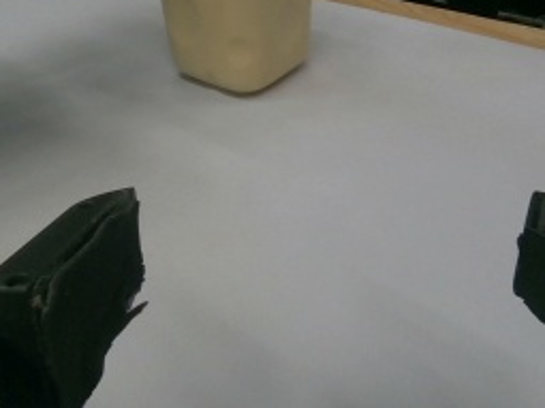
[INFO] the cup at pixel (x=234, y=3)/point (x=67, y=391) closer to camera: point (x=67, y=391)
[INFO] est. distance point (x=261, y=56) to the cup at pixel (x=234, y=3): 4.0 cm
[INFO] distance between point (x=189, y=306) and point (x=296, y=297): 4.4 cm
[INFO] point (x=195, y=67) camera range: 32.0 cm
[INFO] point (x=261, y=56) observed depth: 29.9 cm
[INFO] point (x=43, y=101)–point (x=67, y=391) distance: 30.7 cm
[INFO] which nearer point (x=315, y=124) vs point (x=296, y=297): point (x=296, y=297)
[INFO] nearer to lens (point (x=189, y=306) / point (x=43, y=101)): point (x=189, y=306)
